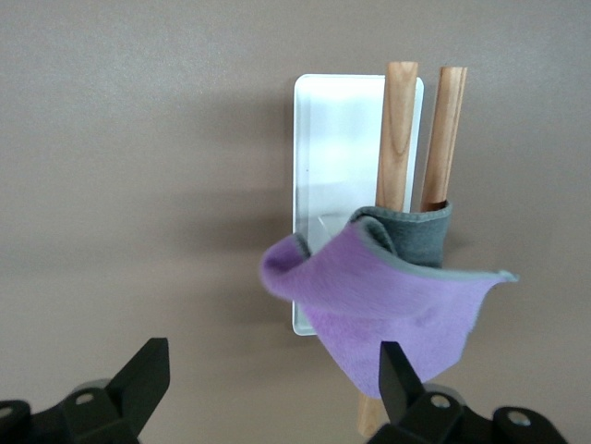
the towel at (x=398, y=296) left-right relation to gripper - Right.
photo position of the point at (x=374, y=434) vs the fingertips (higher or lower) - Lower.
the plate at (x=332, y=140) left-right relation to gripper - Right.
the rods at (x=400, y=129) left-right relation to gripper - Right.
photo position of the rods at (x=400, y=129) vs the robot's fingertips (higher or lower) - Higher.
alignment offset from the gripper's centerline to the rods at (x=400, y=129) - 0.061 m right, then 0.108 m up.
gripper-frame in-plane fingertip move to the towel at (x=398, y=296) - 0.061 m right, then 0.025 m up.
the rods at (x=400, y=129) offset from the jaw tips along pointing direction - 0.022 m.
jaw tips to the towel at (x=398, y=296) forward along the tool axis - 0.019 m.
